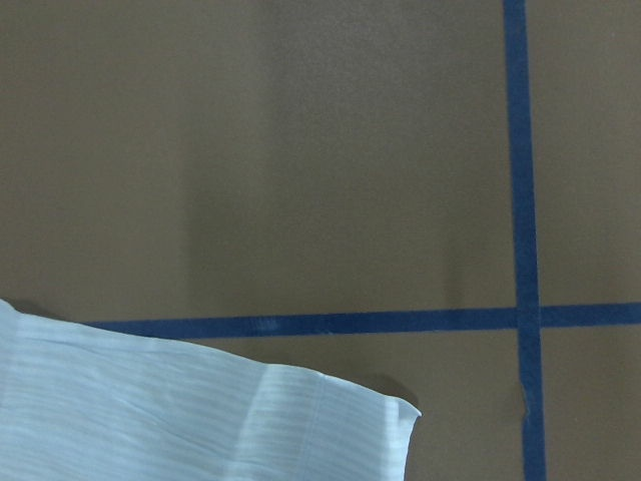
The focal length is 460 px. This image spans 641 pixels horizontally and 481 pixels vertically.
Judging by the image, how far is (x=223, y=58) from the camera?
0.738 feet

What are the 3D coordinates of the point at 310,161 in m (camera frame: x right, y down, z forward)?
(-0.005, -0.037, 0.221)

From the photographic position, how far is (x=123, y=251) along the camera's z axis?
0.752 ft

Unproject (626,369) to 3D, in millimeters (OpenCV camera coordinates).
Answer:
(139, 59, 210)

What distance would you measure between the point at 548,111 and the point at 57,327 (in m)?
0.26

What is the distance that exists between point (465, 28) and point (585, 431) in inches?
7.63

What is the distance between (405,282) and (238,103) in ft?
0.38

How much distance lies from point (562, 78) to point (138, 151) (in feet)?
0.67

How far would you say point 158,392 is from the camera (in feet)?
0.74

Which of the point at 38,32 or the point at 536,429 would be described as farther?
the point at 38,32

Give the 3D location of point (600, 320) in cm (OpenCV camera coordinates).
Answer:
(12.7, 3.7, 21.0)

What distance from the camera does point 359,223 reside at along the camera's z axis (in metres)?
0.22

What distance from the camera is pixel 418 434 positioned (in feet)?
0.72

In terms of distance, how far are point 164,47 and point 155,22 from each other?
1.3 cm

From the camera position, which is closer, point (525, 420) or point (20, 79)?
point (525, 420)

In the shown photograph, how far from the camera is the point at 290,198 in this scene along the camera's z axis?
0.22m

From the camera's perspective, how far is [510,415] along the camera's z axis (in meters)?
0.21

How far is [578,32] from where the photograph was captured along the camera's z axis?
0.691 feet

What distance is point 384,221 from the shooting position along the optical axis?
0.22m
